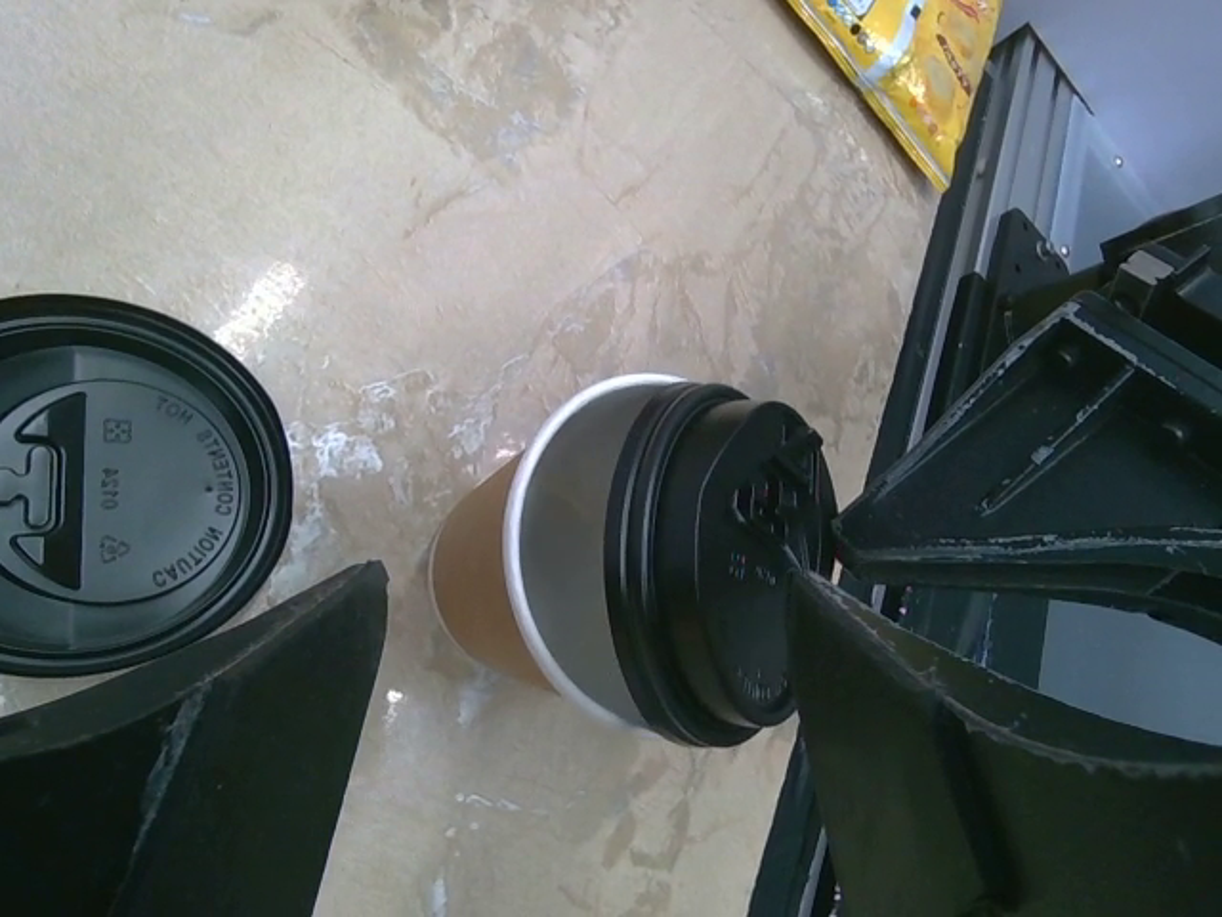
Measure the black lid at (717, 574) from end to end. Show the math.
True size ≈ 7.9 cm
Opposite edges: (711, 743), (725, 388)
Size in the image = sqrt((725 - 711)^2 + (743 - 388)^2) = 355 px
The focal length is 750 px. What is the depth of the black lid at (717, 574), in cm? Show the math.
Distance from the camera = focal length * true size / size in the image = 750 * 7.9 / 355 = 16.7 cm
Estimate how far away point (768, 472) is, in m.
0.171
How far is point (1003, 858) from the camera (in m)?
0.068
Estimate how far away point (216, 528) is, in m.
0.203
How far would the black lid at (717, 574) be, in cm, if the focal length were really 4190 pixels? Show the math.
Distance from the camera = focal length * true size / size in the image = 4190 * 7.9 / 355 = 93.2 cm
